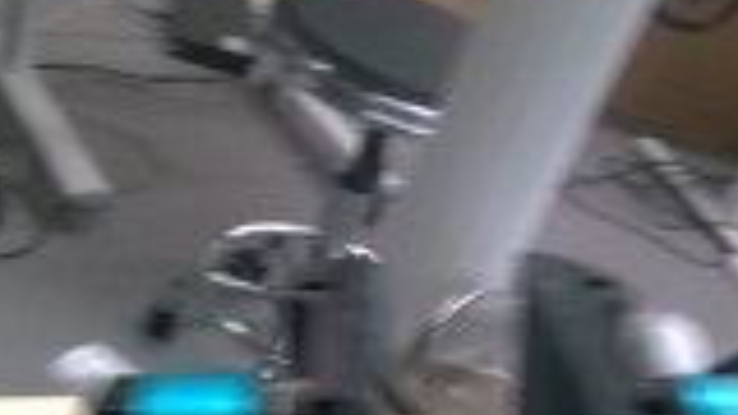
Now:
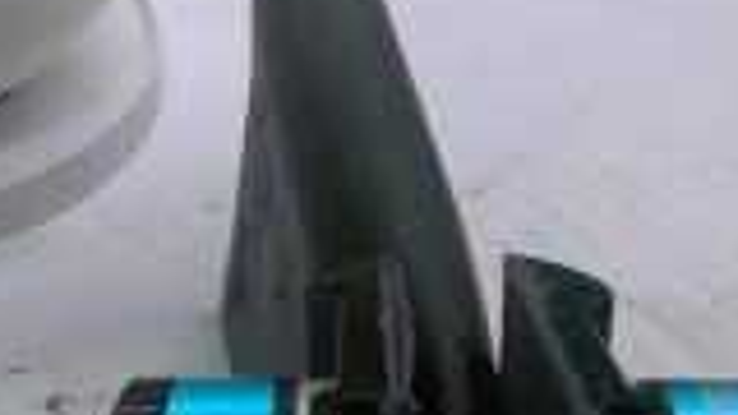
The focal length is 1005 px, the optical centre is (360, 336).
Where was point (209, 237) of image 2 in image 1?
out of view
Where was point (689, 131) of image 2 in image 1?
out of view
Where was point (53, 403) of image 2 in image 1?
out of view
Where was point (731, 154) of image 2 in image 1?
out of view
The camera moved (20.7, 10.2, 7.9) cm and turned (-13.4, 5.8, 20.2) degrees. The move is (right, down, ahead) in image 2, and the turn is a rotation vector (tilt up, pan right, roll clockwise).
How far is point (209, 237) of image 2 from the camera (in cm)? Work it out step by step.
Same point in image 1: out of view, so can't triangulate
Depth ≈ 25.8 cm
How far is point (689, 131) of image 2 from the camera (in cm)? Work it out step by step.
Same point in image 1: out of view, so can't triangulate
Depth ≈ 32.9 cm
